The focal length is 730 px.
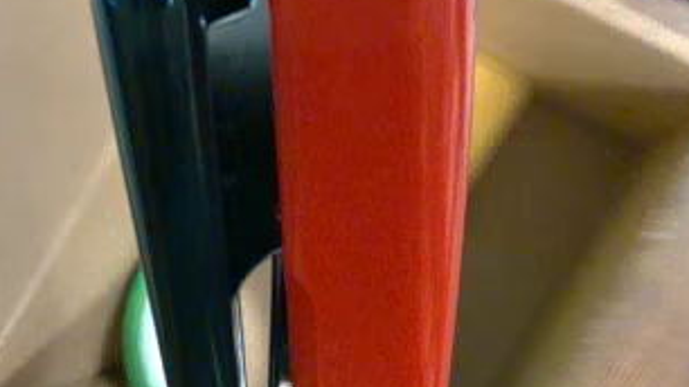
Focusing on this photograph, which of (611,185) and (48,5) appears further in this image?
(611,185)

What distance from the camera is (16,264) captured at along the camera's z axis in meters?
0.202

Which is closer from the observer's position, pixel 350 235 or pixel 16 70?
pixel 350 235

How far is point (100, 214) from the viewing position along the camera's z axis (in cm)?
20.2

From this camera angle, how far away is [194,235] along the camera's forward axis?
0.212ft

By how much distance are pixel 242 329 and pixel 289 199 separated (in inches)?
0.72

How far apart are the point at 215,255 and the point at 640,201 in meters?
0.239

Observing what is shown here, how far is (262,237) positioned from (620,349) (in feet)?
0.772

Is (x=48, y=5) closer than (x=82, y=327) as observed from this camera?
Yes

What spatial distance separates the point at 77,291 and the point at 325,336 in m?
0.171

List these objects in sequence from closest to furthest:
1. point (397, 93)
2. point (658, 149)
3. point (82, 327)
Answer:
point (397, 93) → point (82, 327) → point (658, 149)

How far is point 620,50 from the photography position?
0.191m

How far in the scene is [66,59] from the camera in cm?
20.4

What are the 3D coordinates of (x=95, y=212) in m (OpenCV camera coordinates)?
(-0.069, 0.005, 0.201)

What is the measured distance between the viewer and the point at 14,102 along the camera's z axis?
0.206 metres

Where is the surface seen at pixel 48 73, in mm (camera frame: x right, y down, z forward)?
(-84, -34, 205)

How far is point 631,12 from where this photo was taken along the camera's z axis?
27.8 cm

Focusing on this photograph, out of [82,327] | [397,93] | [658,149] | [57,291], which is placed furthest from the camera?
[658,149]

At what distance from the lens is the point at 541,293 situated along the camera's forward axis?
10.83 inches

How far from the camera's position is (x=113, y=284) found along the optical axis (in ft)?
0.783

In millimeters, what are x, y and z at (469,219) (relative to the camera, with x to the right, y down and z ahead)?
(47, 10, 281)

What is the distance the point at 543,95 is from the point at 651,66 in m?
0.085
